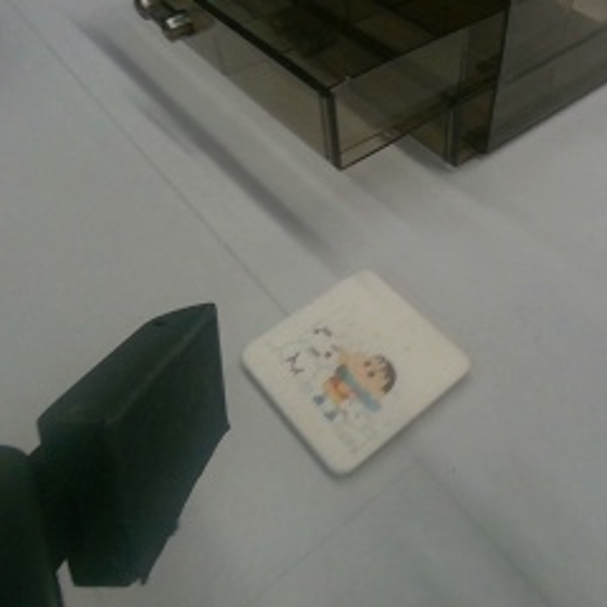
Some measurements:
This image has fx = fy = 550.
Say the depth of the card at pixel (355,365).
18.1 centimetres, roughly.
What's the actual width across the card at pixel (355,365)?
Somewhere near 5.6 centimetres.
